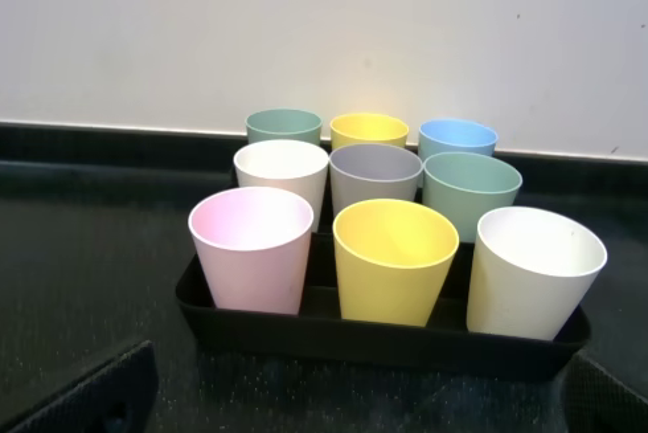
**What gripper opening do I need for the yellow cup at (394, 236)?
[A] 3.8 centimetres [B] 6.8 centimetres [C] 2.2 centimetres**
B

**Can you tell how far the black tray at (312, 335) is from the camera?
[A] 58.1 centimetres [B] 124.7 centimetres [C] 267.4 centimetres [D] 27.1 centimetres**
D

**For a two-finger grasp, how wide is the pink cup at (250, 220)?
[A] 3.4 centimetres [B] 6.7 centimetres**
B

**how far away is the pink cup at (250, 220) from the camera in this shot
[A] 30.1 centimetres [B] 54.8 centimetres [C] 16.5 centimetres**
A

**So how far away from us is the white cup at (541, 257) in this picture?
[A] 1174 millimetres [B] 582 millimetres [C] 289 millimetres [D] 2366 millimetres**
C

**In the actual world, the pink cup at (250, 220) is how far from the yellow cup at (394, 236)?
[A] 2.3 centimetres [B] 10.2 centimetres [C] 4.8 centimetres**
B

